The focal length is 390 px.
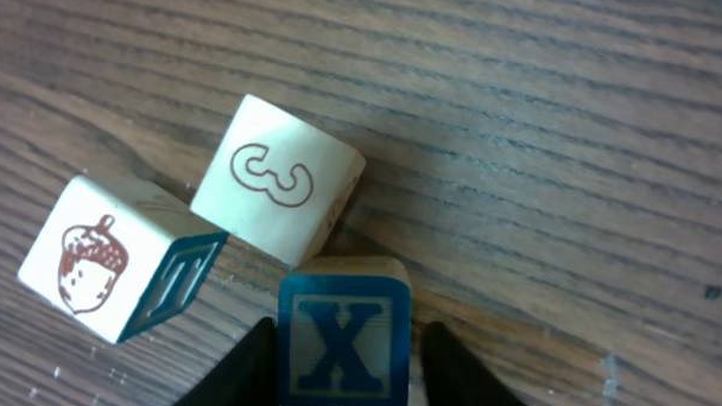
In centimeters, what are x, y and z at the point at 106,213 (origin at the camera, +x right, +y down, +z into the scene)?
(-6.0, 0.2, 9.0)

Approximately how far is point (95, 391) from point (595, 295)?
0.16 m

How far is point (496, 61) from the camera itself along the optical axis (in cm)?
11.2

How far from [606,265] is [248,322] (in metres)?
0.11

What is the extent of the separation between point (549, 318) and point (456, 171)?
5.1 cm

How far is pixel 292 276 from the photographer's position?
0.08 meters

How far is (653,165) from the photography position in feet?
0.36

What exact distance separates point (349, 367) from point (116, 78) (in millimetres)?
113

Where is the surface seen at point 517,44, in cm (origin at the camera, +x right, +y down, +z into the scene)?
(4.6, -4.6, 11.1)

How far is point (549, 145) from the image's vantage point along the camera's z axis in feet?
0.36

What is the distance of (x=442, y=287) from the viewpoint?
0.11 meters

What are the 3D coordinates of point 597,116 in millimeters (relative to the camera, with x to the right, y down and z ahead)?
(68, -25, 110)

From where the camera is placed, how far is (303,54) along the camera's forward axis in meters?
0.12

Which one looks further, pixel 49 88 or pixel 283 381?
pixel 49 88

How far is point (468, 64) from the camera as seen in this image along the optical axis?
112mm

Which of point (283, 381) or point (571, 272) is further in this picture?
point (571, 272)

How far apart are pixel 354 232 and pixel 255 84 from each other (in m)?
0.05

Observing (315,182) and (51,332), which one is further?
(51,332)

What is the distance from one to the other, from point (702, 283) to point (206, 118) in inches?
6.03

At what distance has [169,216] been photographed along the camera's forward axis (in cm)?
9.9

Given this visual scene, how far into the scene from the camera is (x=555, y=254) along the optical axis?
11.1cm
